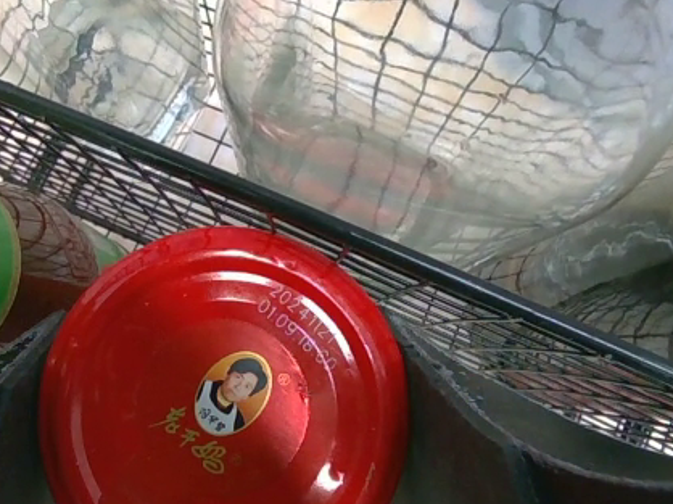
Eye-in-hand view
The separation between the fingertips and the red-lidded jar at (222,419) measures 4.1 cm.
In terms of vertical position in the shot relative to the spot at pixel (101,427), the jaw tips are further up.
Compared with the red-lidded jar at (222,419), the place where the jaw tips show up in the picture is higher.
